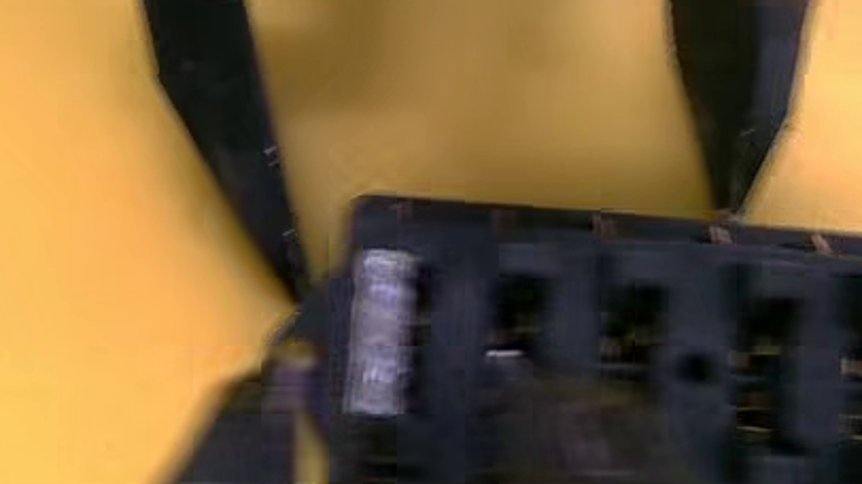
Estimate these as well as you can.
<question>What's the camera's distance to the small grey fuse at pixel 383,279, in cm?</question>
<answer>It's about 12.1 centimetres away.</answer>
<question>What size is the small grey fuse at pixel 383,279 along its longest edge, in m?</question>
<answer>I'd guess 0.024 metres.</answer>
